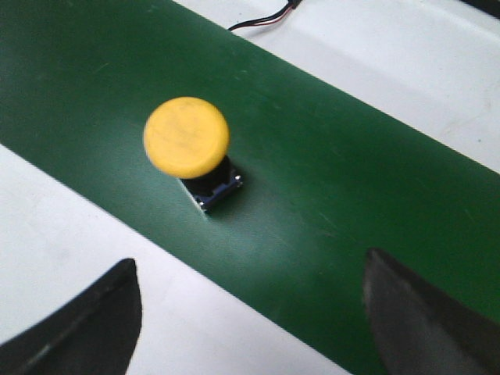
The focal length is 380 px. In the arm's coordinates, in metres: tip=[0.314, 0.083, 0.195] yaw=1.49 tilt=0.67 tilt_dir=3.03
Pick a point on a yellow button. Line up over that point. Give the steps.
Yellow button: pixel (186, 132)
Going straight down, the gripper lands at: (253, 293)
Error right in the picture ≈ -0.026 m
Error up in the picture ≈ 0.059 m
Picture right, in the arm's axes = (cos(yaw), sin(yaw)) = (cos(1.49), sin(1.49)) = (0.081, 0.997)
Picture up, in the arm's axes = (-sin(yaw), cos(yaw)) = (-0.997, 0.081)
Move = error right × picture right + error up × picture up = -0.026 × (0.081, 0.997) + 0.059 × (-0.997, 0.081) = (-0.061, -0.021) m
Goal = tip + move = (0.314, 0.083) + (-0.061, -0.021) = (0.253, 0.062) m
Length of the move = √((-0.061)² + (-0.021)²) = 0.065 m
Lined up before the move (within 0.02 m)? 0.065 ≥ 0.02, so no
